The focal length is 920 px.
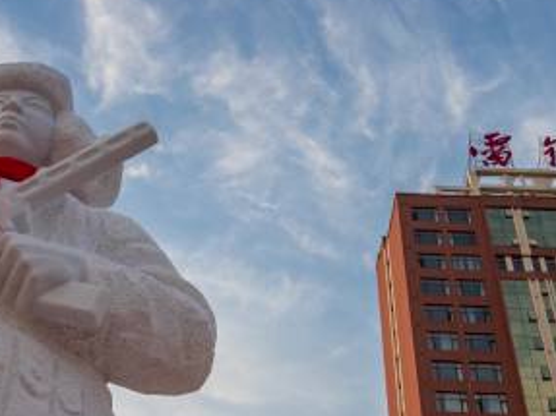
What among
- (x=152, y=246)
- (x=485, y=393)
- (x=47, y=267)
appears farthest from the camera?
(x=485, y=393)

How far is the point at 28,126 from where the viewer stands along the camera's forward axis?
14.2ft

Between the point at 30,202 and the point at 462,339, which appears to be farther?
the point at 462,339

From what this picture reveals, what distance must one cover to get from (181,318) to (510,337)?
124ft

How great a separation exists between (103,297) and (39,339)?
0.93ft

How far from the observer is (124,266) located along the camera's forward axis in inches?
152

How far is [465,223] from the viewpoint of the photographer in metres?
44.8

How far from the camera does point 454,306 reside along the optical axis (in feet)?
135

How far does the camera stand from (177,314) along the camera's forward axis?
11.9 ft

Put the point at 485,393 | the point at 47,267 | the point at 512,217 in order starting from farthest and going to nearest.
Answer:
the point at 512,217, the point at 485,393, the point at 47,267

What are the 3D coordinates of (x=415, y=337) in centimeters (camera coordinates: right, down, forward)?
(593, 561, 3964)

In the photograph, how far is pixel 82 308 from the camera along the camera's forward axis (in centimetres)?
328

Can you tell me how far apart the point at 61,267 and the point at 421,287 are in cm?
3937

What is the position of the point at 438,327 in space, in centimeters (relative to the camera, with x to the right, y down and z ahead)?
(704, 527, 4025)

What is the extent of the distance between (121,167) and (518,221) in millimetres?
42148

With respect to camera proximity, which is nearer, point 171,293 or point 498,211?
point 171,293

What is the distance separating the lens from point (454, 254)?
43.4 metres

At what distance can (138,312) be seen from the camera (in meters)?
3.49

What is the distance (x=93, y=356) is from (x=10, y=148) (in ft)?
4.10

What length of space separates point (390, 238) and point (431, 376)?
33.4ft

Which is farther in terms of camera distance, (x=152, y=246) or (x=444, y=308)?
(x=444, y=308)

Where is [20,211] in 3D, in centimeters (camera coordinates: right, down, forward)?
(-103, 2, 369)

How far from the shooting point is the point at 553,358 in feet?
127
